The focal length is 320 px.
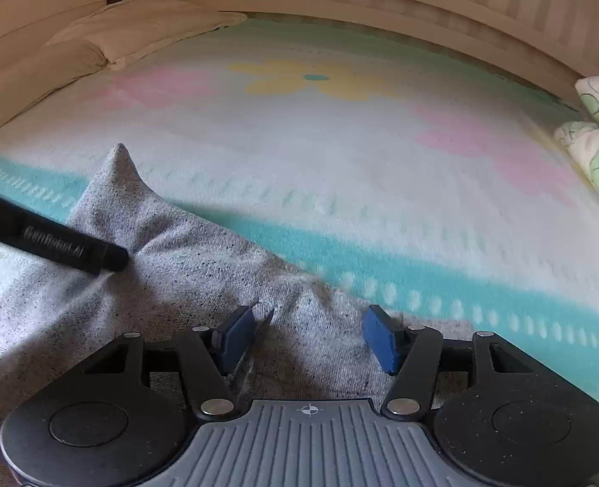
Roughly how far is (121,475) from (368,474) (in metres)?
0.042

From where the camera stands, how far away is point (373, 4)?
864 mm

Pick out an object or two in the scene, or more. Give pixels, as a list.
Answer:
- beige pillow (144, 31)
- pants (164, 272)
- blanket (354, 149)

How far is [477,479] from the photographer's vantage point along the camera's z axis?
36 millimetres

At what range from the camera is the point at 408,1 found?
815 mm

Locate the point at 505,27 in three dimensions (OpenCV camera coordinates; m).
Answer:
(0.701, -0.770, 0.727)

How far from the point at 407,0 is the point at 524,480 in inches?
48.57

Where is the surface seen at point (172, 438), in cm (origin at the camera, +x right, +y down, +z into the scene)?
(-2.5, 3.7, 4.8)

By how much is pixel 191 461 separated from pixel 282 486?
0.055ft

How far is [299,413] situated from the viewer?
0.193 feet

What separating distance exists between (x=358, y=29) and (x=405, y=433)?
1239 mm

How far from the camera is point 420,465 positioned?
4.2 centimetres

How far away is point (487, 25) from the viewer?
0.755 metres

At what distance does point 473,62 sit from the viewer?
2.861ft

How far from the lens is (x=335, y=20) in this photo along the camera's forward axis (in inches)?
37.57
